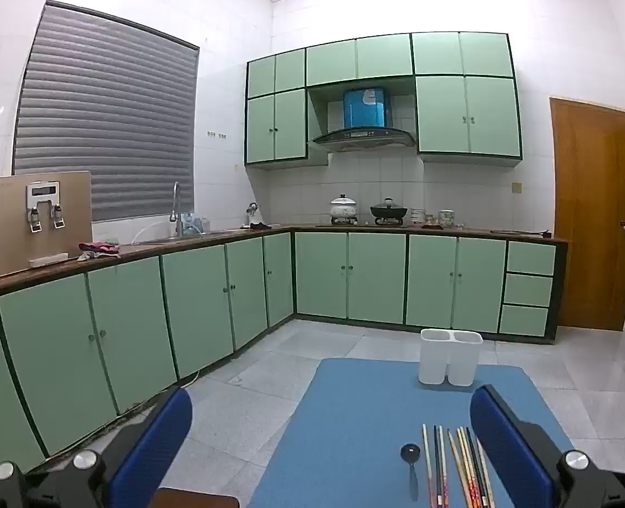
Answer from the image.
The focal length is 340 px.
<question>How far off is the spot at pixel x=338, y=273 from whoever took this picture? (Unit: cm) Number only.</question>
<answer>267.8</answer>
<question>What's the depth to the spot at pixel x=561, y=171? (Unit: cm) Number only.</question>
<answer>226.2</answer>
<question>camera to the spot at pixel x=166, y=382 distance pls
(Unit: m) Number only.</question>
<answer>1.576</answer>
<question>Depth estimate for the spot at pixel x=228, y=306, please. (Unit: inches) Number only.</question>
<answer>80.6</answer>
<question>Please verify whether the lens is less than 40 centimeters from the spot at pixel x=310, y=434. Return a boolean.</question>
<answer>False</answer>
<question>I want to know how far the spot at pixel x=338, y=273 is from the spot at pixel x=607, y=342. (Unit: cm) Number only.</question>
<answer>237.4</answer>
